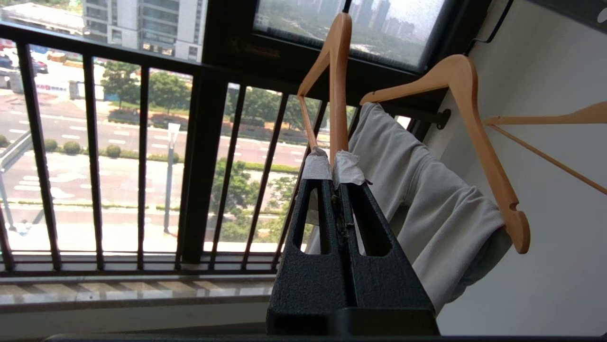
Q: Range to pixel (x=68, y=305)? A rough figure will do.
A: 118cm
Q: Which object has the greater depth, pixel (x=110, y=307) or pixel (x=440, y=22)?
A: pixel (x=110, y=307)
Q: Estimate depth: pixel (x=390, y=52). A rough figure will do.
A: 101cm
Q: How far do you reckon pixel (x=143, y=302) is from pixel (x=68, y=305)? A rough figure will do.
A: 26cm
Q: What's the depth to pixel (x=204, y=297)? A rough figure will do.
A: 138cm
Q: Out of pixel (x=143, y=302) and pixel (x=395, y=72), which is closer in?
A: pixel (x=395, y=72)
